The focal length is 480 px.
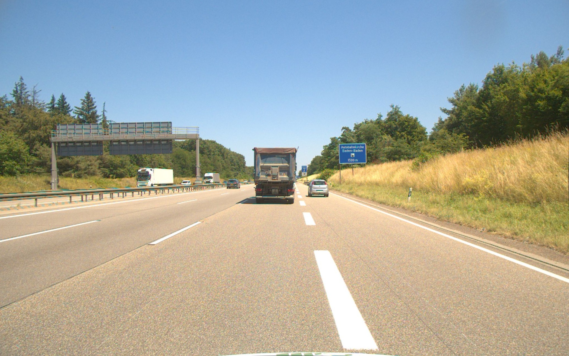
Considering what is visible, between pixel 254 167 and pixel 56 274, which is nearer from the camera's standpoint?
pixel 56 274

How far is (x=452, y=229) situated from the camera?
15.1 metres

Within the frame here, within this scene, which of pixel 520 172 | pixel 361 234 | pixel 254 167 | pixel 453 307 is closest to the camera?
pixel 453 307

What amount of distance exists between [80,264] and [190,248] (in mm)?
2411

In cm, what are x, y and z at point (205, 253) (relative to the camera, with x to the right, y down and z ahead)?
(-173, 154, 987)

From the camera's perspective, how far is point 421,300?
614cm

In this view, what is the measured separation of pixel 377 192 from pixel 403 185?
208 inches

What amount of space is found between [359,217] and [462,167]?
7.61m

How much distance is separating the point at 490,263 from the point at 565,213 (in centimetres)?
479

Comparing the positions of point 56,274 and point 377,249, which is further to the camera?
point 377,249

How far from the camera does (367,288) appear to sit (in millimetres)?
6703

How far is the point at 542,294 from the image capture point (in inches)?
255

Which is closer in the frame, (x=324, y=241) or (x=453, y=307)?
(x=453, y=307)

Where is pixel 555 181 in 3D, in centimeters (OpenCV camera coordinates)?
(811, 18, 1455)

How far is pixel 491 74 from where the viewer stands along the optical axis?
188 feet

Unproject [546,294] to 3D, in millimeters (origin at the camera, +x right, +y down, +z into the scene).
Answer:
(3490, 1544, 6501)

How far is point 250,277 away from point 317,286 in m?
1.14

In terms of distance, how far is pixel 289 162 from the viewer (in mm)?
28166

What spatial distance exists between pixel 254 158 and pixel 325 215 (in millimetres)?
8344

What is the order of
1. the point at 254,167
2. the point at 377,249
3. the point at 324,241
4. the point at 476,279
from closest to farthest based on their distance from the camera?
the point at 476,279
the point at 377,249
the point at 324,241
the point at 254,167

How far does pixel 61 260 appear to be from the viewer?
29.4 feet

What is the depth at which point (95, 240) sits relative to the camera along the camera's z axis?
470 inches

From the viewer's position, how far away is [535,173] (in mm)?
15887
